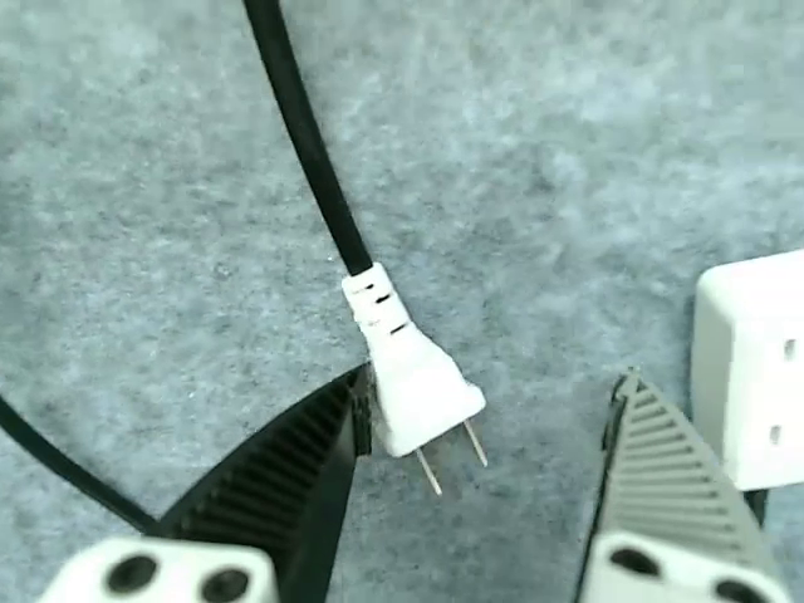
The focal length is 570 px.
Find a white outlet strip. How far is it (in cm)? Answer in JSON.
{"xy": [754, 369], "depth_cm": 10.6}
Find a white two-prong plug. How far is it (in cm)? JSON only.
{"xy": [415, 391], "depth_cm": 12.1}
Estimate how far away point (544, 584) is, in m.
0.160
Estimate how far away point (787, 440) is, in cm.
11.5
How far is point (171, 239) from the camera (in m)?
0.118
